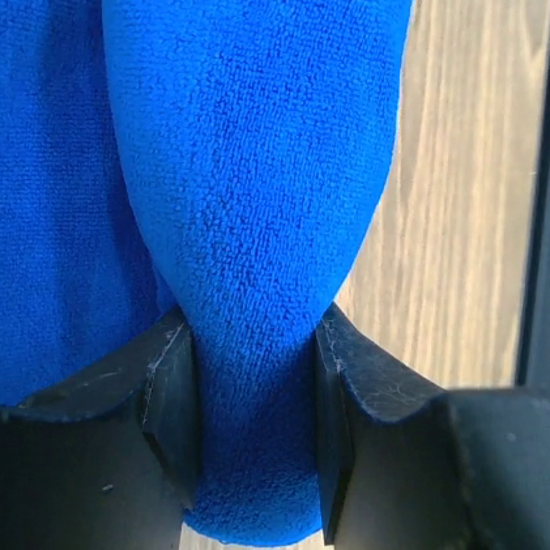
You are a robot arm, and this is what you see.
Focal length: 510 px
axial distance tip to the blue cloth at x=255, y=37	1.8 centimetres
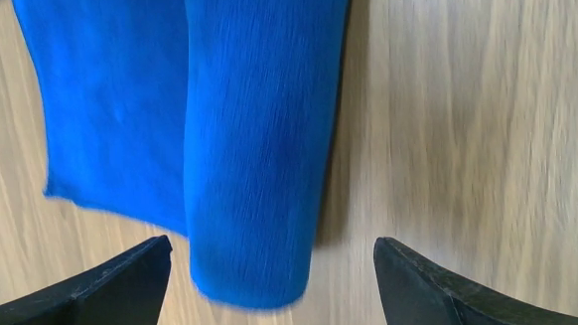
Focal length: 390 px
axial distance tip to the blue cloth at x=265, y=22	5.9 centimetres
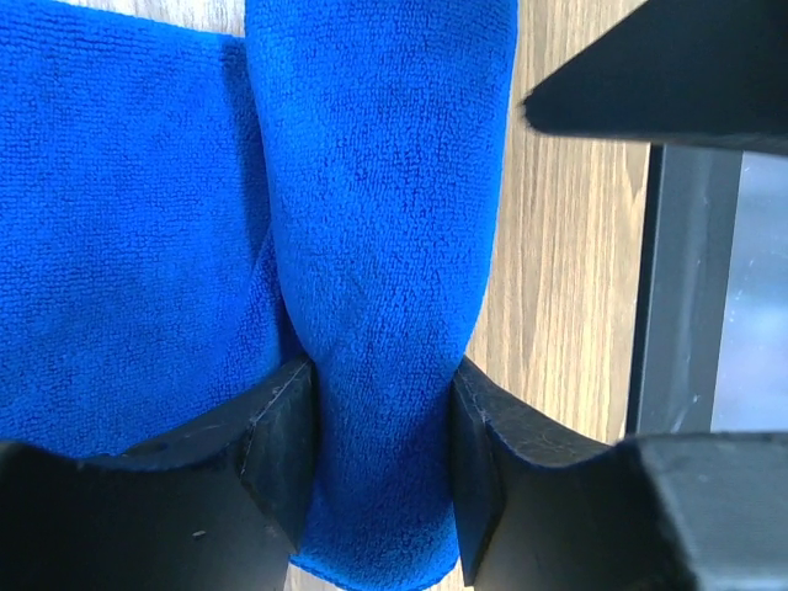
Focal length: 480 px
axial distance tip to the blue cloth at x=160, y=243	0.7 centimetres
